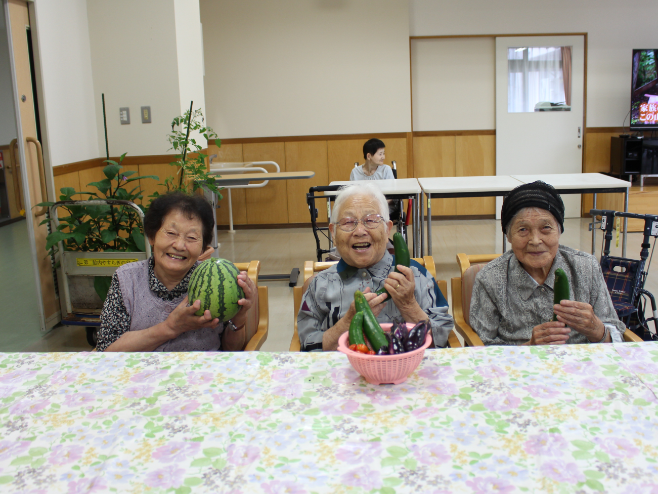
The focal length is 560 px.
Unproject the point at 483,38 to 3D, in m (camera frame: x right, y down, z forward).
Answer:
(1.82, -2.45, 6.47)

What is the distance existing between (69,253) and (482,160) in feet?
16.2

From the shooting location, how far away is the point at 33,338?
3456 mm

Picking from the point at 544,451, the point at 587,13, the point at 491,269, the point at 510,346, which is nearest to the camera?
the point at 544,451

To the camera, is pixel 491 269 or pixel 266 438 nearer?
pixel 266 438

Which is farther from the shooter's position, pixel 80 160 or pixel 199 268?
pixel 80 160

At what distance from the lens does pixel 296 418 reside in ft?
3.49

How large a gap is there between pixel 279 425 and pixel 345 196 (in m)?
0.92

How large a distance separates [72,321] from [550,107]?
5.64 metres

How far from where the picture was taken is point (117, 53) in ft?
13.9

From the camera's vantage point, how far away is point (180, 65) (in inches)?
168

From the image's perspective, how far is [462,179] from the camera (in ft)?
15.0

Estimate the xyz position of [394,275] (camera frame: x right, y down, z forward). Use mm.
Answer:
(176, 76, 1481)

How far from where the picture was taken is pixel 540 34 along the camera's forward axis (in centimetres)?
636

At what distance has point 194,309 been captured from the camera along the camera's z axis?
4.93ft

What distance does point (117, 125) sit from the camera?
4.32 m

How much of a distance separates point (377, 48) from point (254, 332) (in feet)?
17.4

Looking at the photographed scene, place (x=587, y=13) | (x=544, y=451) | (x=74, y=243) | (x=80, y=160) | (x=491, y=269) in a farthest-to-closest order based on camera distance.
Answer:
(x=587, y=13), (x=80, y=160), (x=74, y=243), (x=491, y=269), (x=544, y=451)

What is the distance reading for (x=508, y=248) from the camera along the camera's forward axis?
5217 mm

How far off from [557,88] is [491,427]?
642cm

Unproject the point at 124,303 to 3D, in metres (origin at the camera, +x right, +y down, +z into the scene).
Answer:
(-0.62, 0.17, 1.74)

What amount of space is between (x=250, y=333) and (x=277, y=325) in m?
1.74

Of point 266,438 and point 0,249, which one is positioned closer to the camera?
point 266,438
